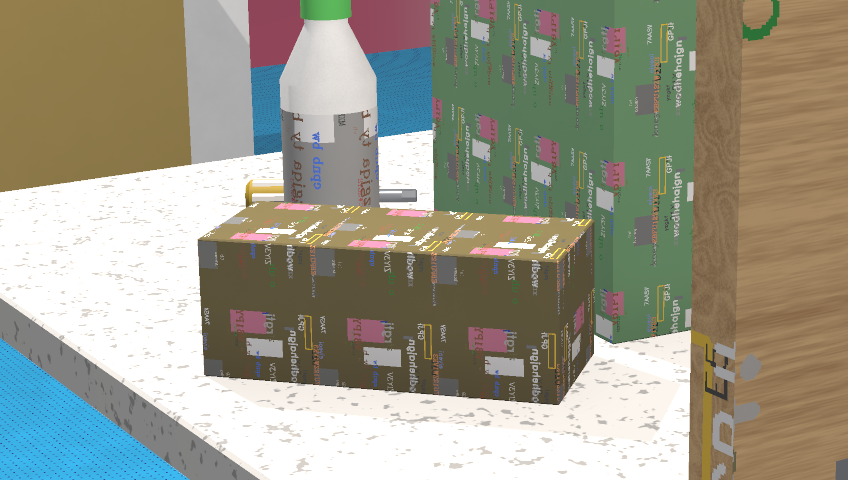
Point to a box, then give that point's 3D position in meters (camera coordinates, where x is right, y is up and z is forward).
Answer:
[399,300], at (-0.012, -0.030, 0.976)

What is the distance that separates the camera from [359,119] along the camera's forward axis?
1173 mm

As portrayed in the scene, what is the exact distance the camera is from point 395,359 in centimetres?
98.5

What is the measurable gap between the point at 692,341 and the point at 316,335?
0.433 metres

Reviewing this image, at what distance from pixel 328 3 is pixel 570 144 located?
186 millimetres

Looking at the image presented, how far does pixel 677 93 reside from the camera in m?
1.037

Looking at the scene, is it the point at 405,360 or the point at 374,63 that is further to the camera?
the point at 374,63

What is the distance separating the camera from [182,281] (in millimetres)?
1186

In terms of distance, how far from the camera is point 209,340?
3.320ft

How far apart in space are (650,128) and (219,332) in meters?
0.245

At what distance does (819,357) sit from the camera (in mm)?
583

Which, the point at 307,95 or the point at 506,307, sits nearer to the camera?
the point at 506,307

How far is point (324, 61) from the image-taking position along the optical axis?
116.3cm

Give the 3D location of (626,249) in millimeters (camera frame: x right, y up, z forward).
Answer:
(106, -5, 1045)

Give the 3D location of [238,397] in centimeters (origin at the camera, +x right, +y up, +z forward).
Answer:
(-9.2, -7.8, 98.6)

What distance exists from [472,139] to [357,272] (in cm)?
21.3

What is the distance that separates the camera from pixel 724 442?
57.6 cm

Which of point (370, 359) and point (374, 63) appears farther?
point (374, 63)
